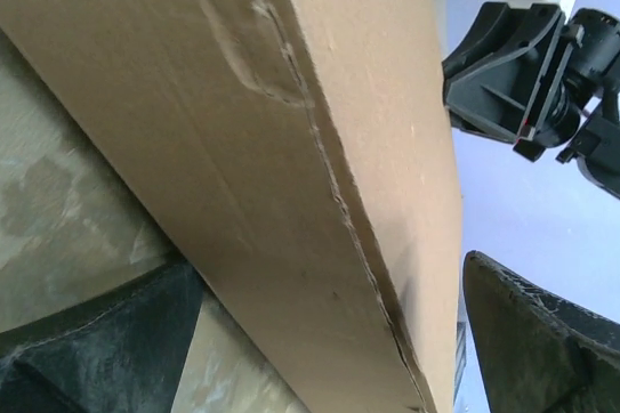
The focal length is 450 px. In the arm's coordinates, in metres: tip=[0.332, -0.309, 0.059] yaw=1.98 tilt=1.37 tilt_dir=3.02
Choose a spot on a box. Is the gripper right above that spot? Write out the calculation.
Box: at (246, 58)
Spot straight below the gripper: (332, 263)
Offset right in the picture: about -0.077 m
Offset up in the picture: about 0.034 m
Picture right, in the arm's axes = (cos(yaw), sin(yaw)) = (cos(1.98), sin(1.98)) = (-0.398, 0.917)
Picture up, in the arm's axes = (-sin(yaw), cos(yaw)) = (-0.917, -0.398)
Move = offset right * picture right + offset up * picture up = -0.077 * (-0.398, 0.917) + 0.034 * (-0.917, -0.398) = (-0.001, -0.084) m
Goal = tip + move = (0.332, -0.309) + (-0.001, -0.084) = (0.331, -0.393) m
Distance to move = sqrt((-0.001)^2 + (-0.084)^2) = 0.084 m
Lined up (within 0.02 m)? 0.084 >= 0.02, so no
